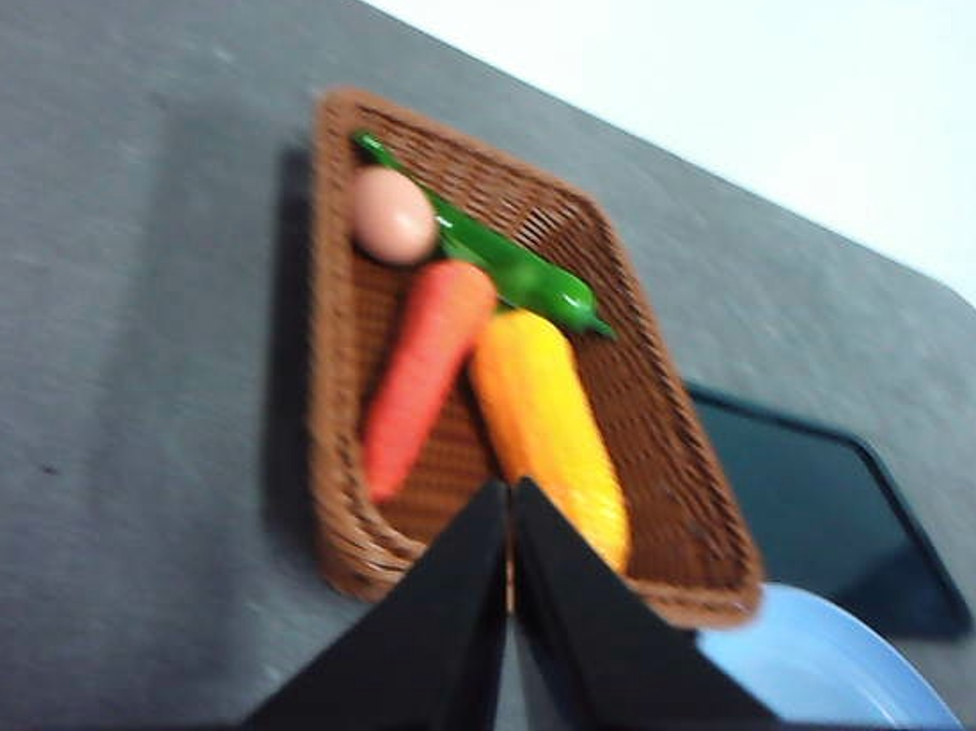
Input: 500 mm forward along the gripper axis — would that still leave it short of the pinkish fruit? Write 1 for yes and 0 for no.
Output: 0
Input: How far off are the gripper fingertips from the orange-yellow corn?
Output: 226 mm
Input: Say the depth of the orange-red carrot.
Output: 349 mm
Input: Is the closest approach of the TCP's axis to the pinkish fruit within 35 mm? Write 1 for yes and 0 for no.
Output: 0
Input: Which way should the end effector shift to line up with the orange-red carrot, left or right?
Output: Left
